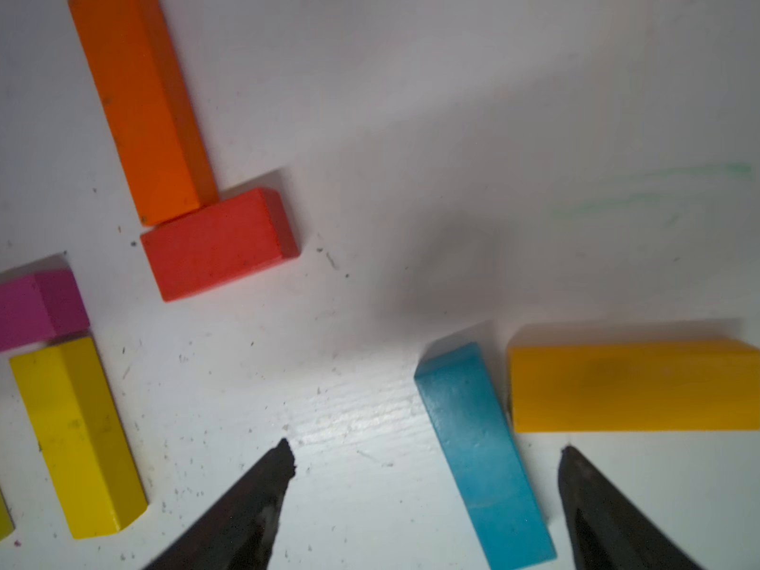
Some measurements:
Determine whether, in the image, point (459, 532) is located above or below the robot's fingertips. Below
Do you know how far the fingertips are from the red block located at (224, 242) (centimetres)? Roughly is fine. Around 11 centimetres
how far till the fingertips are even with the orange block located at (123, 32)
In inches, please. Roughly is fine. Around 4 inches
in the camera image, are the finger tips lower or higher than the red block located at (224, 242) Lower
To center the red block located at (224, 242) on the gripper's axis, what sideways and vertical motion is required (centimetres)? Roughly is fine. Left: 8 centimetres, up: 4 centimetres
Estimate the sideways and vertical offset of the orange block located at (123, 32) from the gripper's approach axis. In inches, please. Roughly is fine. Left: 5 inches, up: 5 inches
